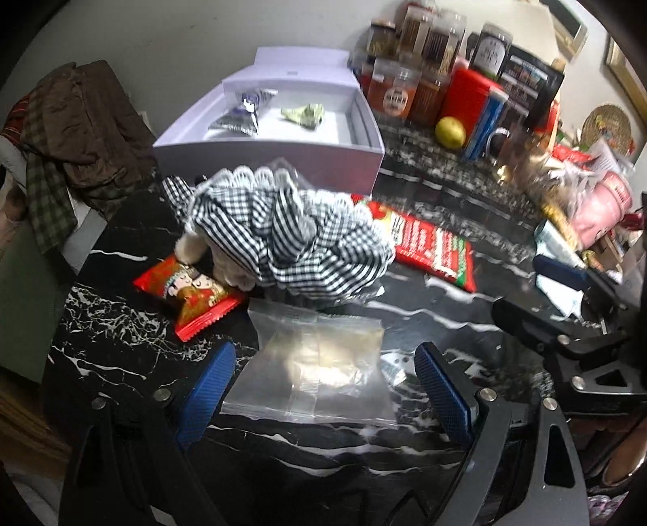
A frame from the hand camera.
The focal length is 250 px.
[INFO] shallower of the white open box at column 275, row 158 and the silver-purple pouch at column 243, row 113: The white open box.
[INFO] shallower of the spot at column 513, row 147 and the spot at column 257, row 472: The spot at column 257, row 472.
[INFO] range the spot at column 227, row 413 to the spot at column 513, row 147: 490 mm.
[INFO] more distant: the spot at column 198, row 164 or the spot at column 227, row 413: The spot at column 198, row 164.
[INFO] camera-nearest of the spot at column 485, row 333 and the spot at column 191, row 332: The spot at column 191, row 332.
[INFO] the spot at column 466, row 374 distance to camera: 158 mm.
